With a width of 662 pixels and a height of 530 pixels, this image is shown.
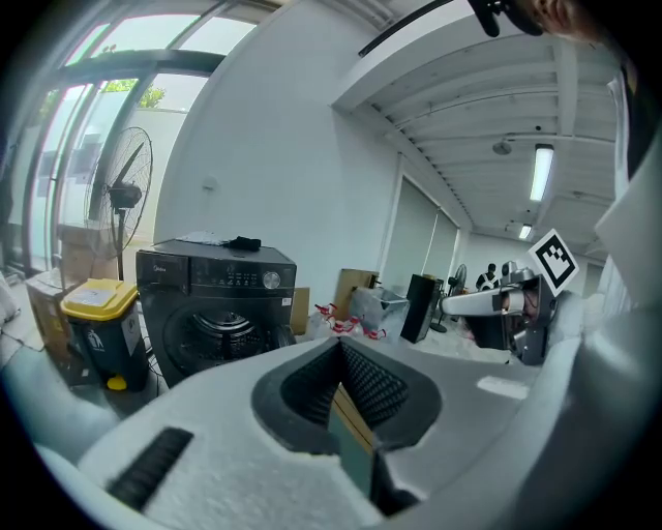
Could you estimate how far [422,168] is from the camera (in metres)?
2.14

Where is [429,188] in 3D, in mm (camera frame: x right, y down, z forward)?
(1788, -1404, 2528)

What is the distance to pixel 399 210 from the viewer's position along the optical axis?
2.25 m

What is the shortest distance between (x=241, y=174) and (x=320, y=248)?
3.180 feet

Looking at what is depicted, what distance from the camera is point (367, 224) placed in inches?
72.17

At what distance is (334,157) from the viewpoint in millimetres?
1412

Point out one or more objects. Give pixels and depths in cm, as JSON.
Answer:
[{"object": "machine", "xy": [217, 310], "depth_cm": 48.2}]

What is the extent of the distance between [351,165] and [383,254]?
1178 millimetres

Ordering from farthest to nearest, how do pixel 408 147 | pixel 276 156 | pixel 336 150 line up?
pixel 408 147, pixel 336 150, pixel 276 156

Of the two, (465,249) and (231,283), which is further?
(465,249)

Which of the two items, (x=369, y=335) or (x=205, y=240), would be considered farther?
(x=369, y=335)

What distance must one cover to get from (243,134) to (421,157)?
2.43 m

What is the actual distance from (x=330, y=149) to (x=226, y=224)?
47.23 inches

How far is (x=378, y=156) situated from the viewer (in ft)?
5.59

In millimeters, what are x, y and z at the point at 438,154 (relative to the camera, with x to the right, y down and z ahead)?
(1557, -1643, 1828)

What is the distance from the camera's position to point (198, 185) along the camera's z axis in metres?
0.88

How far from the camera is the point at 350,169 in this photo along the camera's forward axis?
1.53 m

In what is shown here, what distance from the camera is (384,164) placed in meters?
1.79
